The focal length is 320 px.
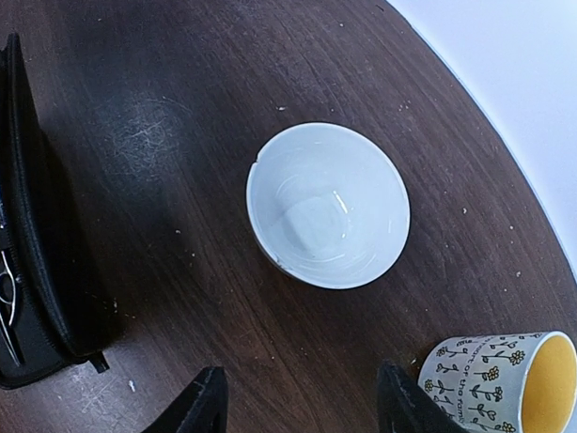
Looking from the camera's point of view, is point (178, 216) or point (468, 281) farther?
point (468, 281)

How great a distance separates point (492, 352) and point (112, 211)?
1.003ft

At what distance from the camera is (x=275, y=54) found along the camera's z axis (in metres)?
0.319

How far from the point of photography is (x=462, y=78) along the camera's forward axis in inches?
15.83

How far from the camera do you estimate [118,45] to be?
0.276 m

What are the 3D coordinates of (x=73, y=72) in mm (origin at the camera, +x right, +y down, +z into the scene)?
(-223, -147, 255)

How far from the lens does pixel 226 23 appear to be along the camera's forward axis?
12.53 inches

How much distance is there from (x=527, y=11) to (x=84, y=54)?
1.788 feet

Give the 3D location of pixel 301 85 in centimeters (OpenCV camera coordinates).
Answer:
(1.3, -13.6, 31.3)

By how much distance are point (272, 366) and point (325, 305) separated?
64 millimetres

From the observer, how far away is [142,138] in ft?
0.831

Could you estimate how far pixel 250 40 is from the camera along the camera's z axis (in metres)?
0.317

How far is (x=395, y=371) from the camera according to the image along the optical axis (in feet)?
0.275

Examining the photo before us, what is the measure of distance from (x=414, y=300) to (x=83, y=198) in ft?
0.988

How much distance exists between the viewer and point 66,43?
262mm

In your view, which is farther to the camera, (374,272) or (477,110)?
(477,110)

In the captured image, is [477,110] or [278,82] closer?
[278,82]

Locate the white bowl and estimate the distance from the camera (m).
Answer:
(329,205), 0.264 m
